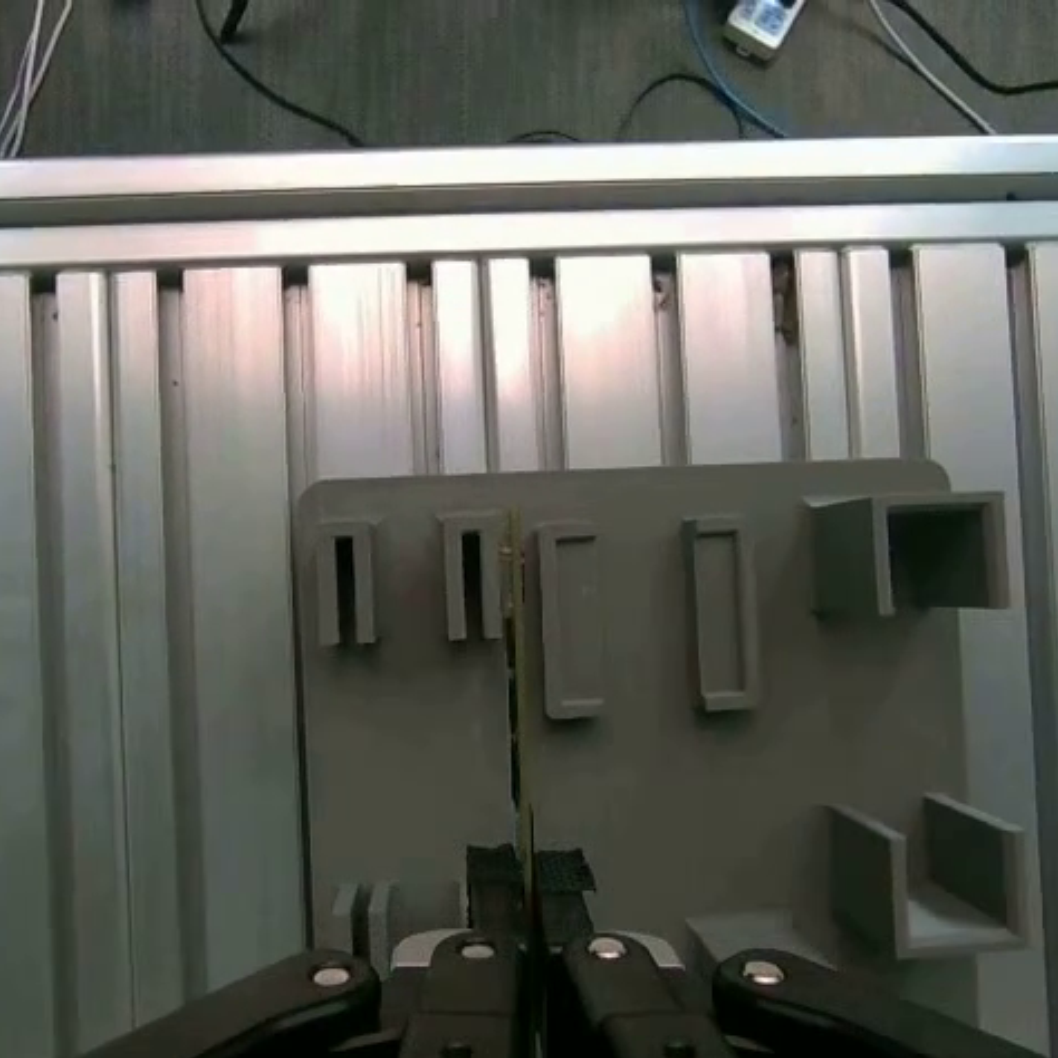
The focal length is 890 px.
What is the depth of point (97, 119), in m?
1.12
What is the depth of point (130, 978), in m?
0.27
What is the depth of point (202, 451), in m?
0.28
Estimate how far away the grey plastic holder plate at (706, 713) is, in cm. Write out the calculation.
Real span ≈ 20.5 cm
Edges: (307, 733), (961, 707)
Span in pixels = √((961 - 307)² + (733 - 707)²) = 655 px
Depth = focal length · real span / span in pixels = 890 · 20.5 / 655 = 27.9 cm
